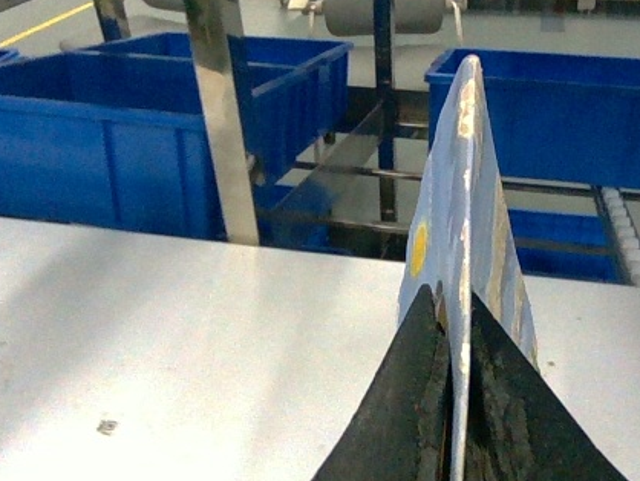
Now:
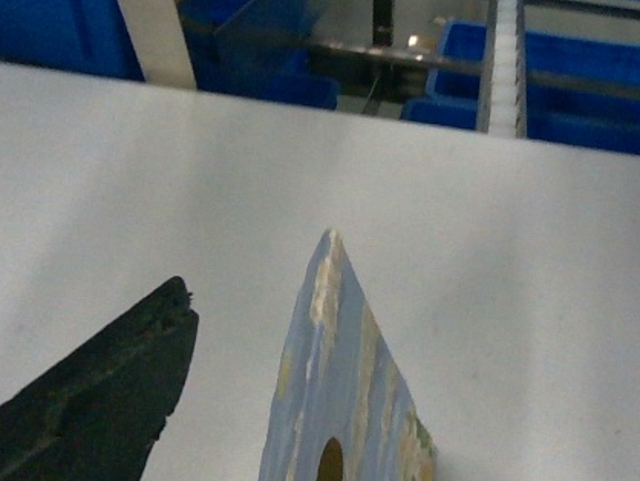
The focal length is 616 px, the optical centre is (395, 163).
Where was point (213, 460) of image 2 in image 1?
[274, 426]
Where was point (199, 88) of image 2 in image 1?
[261, 245]
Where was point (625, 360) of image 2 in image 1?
hidden
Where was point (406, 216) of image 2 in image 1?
[381, 310]
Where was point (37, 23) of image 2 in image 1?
[160, 211]
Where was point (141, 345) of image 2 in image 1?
on the gripper
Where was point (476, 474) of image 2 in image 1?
hidden
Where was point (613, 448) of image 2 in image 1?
hidden
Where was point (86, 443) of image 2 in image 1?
on the gripper
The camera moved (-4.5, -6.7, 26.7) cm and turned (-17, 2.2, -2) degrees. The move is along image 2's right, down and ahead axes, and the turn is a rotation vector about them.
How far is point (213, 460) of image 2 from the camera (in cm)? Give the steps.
Same point in image 1: (274, 426)
Lens distortion: small
Without the rotation = (274, 426) rotated by (17, -2.2, 2) degrees = (254, 226)
Parallax in y = 226 - 460 = -234 px
Pixels from centre = 226 - 163 = 63 px
Depth = (focal length × move down - pixels from centre × move ahead) / parallax = (616 × (-6.7) - 63 × 26.7) / (-234) = (-4127.2 - 1682.1) / (-234) = -5809.3 / (-234) = 24.8 cm
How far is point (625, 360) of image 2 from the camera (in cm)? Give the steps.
Same point in image 1: hidden, so can't triangulate
Depth ≈ 28.4 cm
